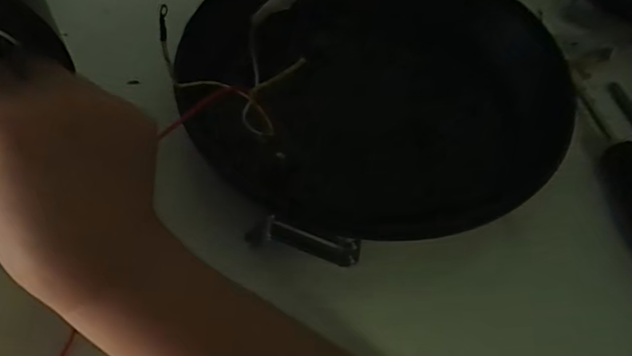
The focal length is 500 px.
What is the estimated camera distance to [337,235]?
0.304 metres

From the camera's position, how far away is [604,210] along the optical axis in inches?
13.59

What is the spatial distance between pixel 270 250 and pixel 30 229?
157 mm

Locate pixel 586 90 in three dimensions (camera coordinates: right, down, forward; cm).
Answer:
(19.9, -6.5, 40.1)

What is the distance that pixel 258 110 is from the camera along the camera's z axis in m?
0.311

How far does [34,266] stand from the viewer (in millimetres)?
170

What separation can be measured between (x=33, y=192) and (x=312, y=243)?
172 millimetres

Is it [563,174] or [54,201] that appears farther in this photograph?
[563,174]

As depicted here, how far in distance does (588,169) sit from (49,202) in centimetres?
34.1

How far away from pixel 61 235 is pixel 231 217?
13.8cm

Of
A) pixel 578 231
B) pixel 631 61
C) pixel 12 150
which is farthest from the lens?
pixel 631 61

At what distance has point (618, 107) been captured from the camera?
395mm

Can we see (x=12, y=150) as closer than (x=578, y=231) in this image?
Yes

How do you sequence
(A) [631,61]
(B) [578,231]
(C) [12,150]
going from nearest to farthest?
(C) [12,150]
(B) [578,231]
(A) [631,61]

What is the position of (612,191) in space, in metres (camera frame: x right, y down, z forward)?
(0.188, 0.010, 0.345)

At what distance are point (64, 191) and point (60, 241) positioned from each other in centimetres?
1.9

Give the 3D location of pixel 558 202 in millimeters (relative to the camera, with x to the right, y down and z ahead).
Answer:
(165, 17, 366)

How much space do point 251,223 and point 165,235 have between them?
0.100m

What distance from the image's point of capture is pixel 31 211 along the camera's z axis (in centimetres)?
16.6

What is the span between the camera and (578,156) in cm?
37.2

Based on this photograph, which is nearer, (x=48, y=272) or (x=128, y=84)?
(x=48, y=272)

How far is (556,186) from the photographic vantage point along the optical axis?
1.227ft

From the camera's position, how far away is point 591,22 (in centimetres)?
44.2
